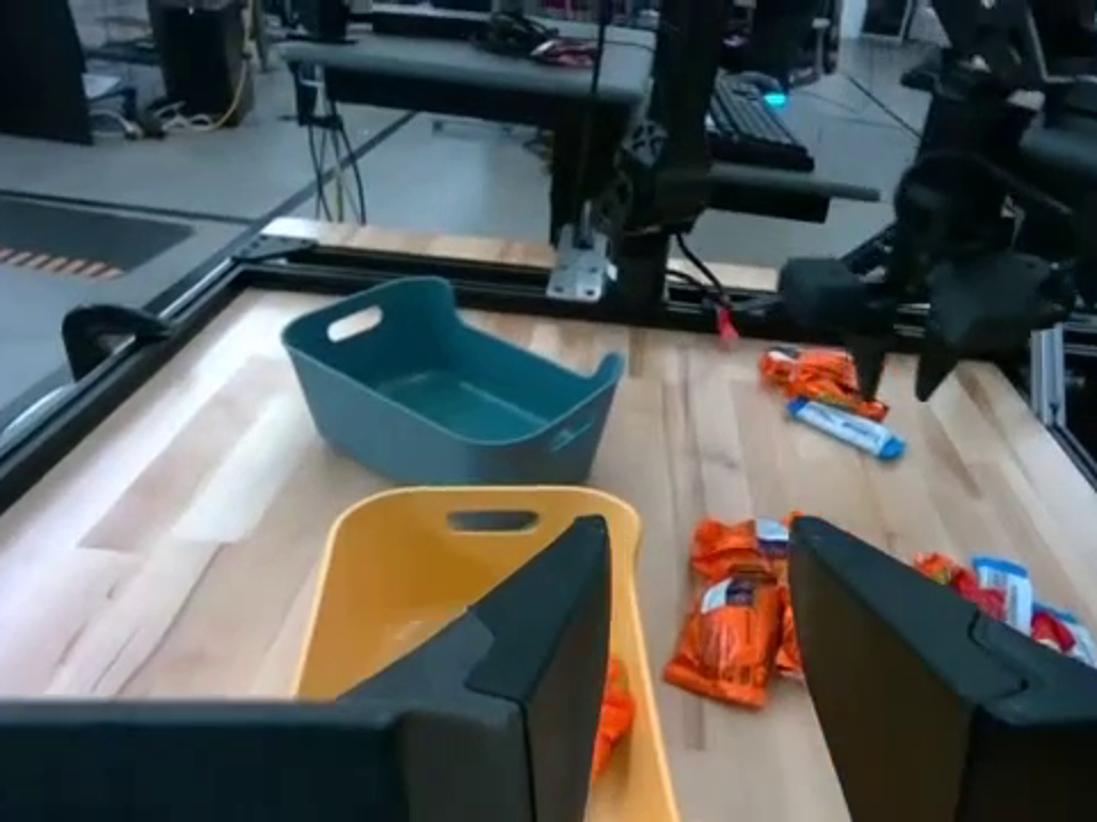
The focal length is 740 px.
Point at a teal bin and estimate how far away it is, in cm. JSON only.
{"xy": [494, 409], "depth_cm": 55.7}
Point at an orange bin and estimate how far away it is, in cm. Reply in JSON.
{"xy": [412, 569], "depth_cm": 37.6}
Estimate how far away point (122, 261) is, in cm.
253.9
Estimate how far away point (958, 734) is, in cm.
6.1
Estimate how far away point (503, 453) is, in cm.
40.4
